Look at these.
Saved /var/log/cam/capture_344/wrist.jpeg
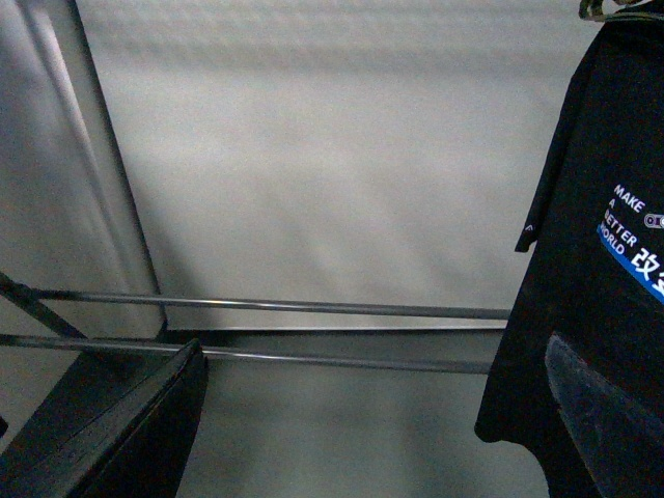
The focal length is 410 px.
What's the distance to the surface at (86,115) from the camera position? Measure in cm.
104.4cm
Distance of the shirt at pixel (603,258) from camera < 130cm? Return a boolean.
true
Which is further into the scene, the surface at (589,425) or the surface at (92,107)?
the surface at (92,107)
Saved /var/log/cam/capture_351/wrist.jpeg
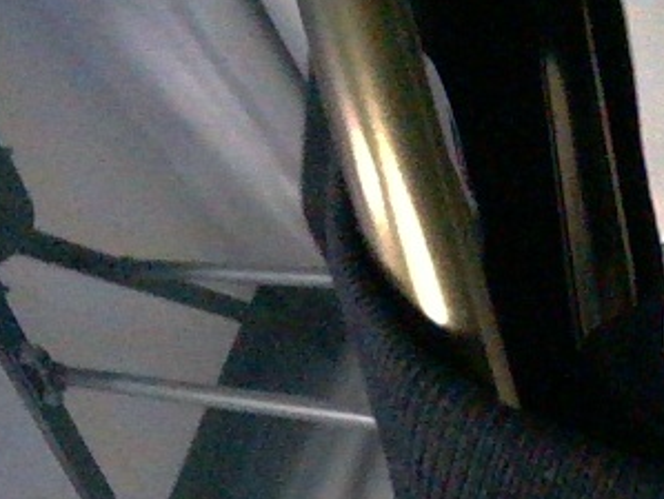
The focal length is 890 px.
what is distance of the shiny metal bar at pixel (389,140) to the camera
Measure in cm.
8.2cm
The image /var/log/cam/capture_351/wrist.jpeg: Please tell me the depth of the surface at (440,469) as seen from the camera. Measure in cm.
6.6cm
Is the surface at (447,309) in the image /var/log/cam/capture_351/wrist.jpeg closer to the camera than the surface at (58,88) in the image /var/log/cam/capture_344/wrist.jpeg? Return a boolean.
true
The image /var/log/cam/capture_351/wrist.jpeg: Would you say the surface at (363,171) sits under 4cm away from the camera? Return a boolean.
false
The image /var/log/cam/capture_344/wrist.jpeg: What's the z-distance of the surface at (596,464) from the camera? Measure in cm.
8.4cm
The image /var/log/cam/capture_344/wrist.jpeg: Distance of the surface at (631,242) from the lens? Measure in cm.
50.4cm
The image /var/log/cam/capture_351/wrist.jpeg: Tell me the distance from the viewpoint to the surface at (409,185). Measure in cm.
8.0cm
